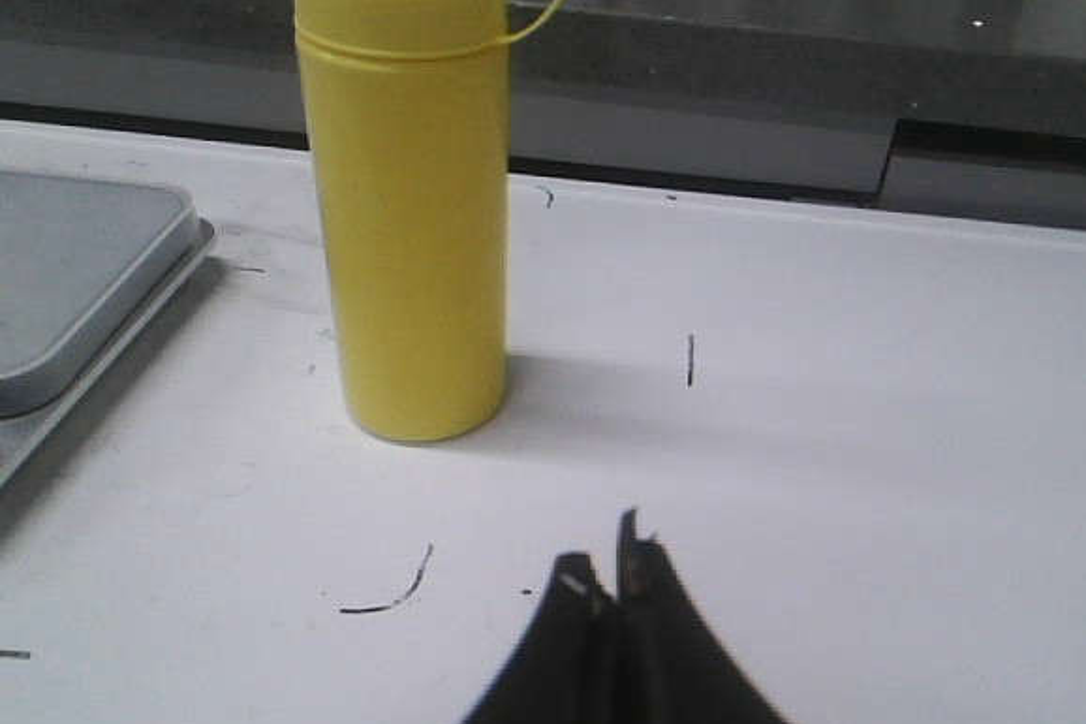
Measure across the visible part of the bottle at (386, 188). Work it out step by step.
Real span ≈ 5.9 cm
Opposite edges: (319, 191), (506, 183)
Apparent span = √((506 - 319)² + (191 - 183)²) = 187 px
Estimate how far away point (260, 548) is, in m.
0.298
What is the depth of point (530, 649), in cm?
8.9
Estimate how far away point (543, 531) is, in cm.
31.2
